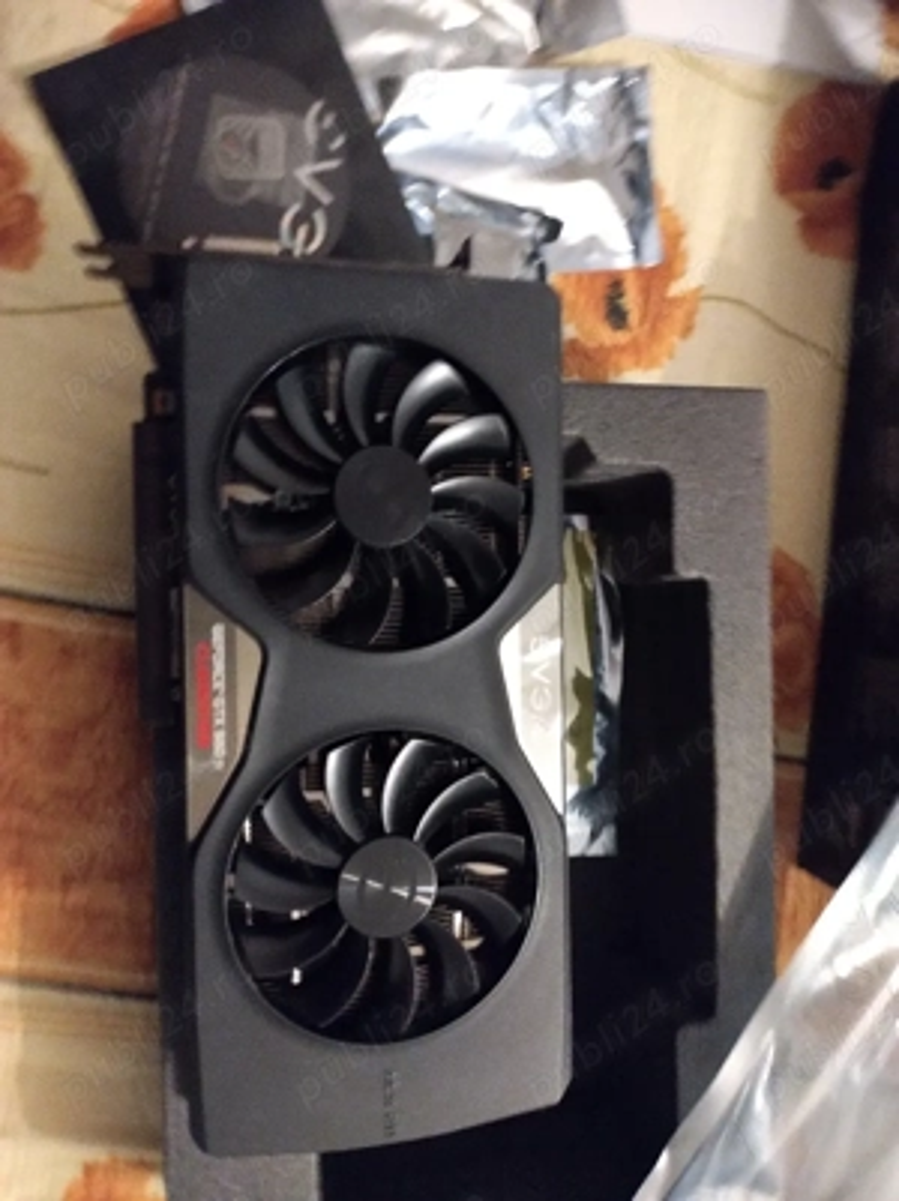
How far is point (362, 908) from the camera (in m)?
0.242
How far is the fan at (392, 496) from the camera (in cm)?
25.0
